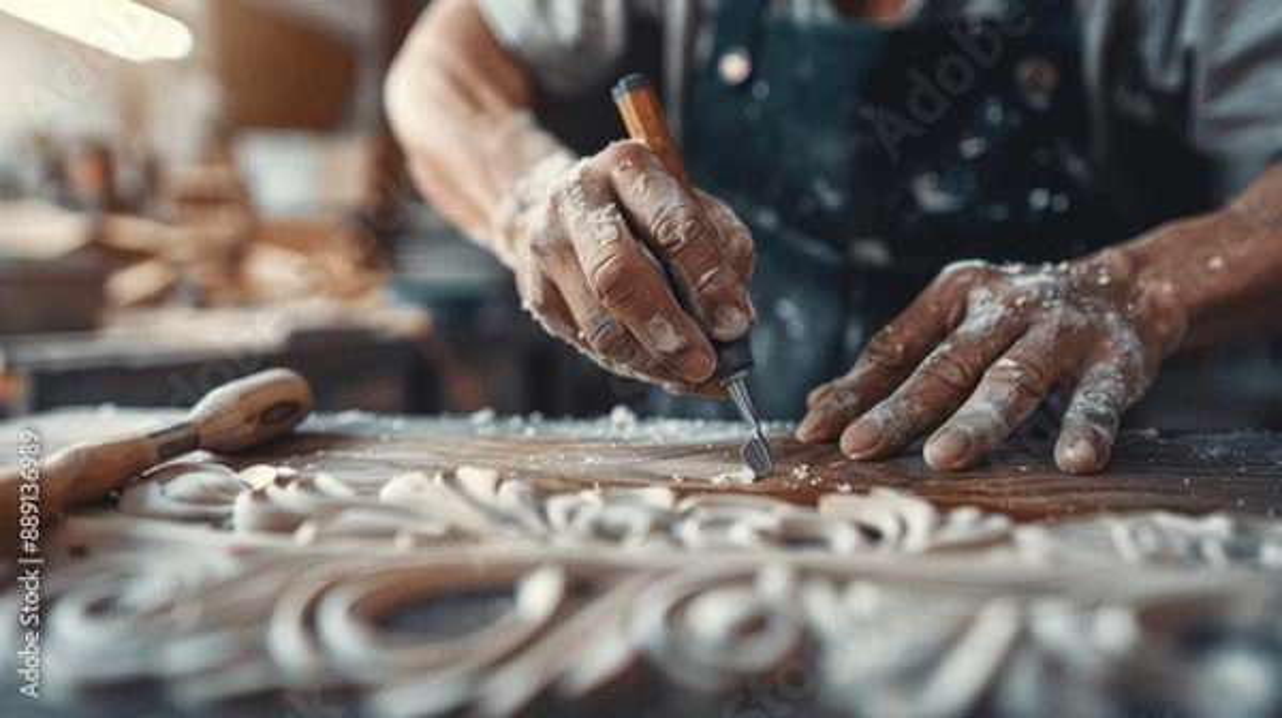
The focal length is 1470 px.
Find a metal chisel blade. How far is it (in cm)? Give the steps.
Position in the image: (755, 432)
Endpoints: (738, 377), (763, 475)
Apparent size = sqrt((763 - 738)**2 + (475 - 377)**2) = 101 px
True size ~ 4.5 cm
Depth = focal length * true size / apparent size = 1470 * 4.5 / 101 = 65.5 cm
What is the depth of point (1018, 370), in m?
0.68
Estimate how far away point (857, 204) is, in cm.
92.7
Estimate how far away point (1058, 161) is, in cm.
91.2
